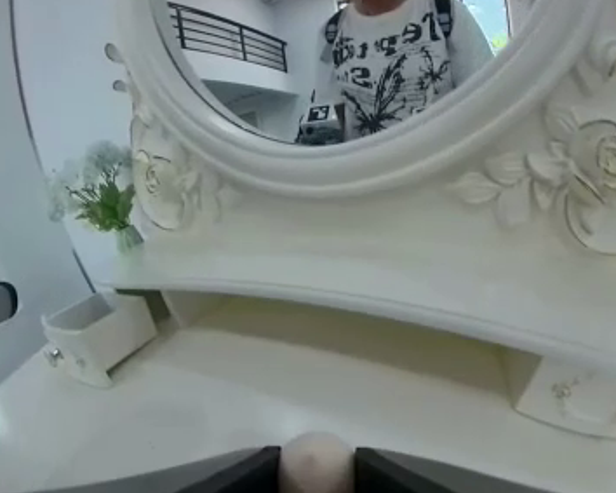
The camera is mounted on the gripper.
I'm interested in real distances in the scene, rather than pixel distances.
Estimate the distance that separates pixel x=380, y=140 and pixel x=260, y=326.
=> 0.241 metres
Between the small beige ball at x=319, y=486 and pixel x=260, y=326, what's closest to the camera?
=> The small beige ball at x=319, y=486
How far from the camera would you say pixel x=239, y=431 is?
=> 0.175 metres
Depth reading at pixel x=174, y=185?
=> 0.364 metres
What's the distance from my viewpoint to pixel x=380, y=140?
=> 0.241 metres
